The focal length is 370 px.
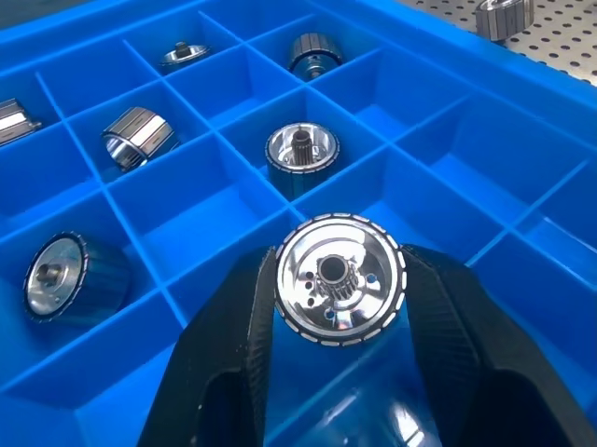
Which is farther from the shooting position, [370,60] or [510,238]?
[370,60]

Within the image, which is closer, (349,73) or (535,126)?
(535,126)

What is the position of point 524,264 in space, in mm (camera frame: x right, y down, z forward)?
(77, 13, 123)

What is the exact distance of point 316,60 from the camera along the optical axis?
0.205 m

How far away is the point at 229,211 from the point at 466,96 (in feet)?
0.401

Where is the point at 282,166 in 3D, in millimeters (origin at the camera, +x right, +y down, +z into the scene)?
(-8, -27, 167)

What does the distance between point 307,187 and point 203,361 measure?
0.378 feet

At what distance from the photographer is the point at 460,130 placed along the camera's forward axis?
176 millimetres

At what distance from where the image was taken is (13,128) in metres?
0.185

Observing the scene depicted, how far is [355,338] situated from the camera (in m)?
0.096

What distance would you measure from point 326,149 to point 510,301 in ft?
0.322

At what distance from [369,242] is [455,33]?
0.120 m

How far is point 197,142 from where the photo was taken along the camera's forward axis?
0.164 metres

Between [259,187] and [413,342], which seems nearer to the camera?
[413,342]

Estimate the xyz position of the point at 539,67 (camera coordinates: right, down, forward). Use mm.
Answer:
(95, -63, 143)

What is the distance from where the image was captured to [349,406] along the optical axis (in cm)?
12.1

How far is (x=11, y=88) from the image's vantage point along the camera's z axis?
0.194 meters

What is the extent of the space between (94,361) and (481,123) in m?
0.183

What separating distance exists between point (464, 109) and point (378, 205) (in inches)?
2.35

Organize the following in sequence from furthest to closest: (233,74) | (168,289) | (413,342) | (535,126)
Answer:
(233,74)
(535,126)
(168,289)
(413,342)

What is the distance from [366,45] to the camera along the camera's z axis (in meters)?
0.199

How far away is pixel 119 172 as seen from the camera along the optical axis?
193mm

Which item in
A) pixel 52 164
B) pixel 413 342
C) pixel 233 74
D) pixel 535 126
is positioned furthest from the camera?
pixel 233 74
